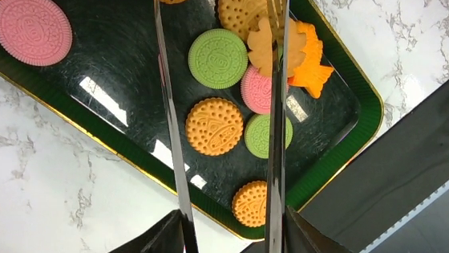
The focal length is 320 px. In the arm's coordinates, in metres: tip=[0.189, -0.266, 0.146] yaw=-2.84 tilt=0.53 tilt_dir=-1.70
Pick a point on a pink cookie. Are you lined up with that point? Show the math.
Pink cookie: pixel (31, 27)
Where the gripper would land: (197, 139)
Offset right in the picture ≈ -0.104 m
Offset up in the picture ≈ 0.085 m
Picture right, in the arm's axes = (cos(yaw), sin(yaw)) = (cos(-2.84), sin(-2.84)) = (-0.955, -0.297)
Picture up, in the arm's axes = (-sin(yaw), cos(yaw)) = (0.297, -0.955)
Move = offset right × picture right + offset up × picture up = -0.104 × (-0.955, -0.297) + 0.085 × (0.297, -0.955) = (0.125, -0.050) m
New position = tip + move = (0.189, -0.266) + (0.125, -0.050) = (0.314, -0.316) m
Distance to move = √(0.125² + (-0.050)²) = 0.135 m
Lined up (within 0.02 m)? 0.135 ≥ 0.02, so no
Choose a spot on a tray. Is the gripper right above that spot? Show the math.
Tray: pixel (104, 88)
Where the gripper would land: (197, 139)
Offset right in the picture ≈ -0.066 m
Offset up in the picture ≈ 0.043 m
Picture right, in the arm's axes = (cos(yaw), sin(yaw)) = (cos(-2.84), sin(-2.84)) = (-0.955, -0.297)
Picture up, in the arm's axes = (-sin(yaw), cos(yaw)) = (0.297, -0.955)
Move = offset right × picture right + offset up × picture up = -0.066 × (-0.955, -0.297) + 0.043 × (0.297, -0.955) = (0.076, -0.021) m
New position = tip + move = (0.189, -0.266) + (0.076, -0.021) = (0.265, -0.287) m
Distance to move = √(0.076² + (-0.021)²) = 0.079 m
Lined up (within 0.02 m)? 0.079 ≥ 0.02, so no
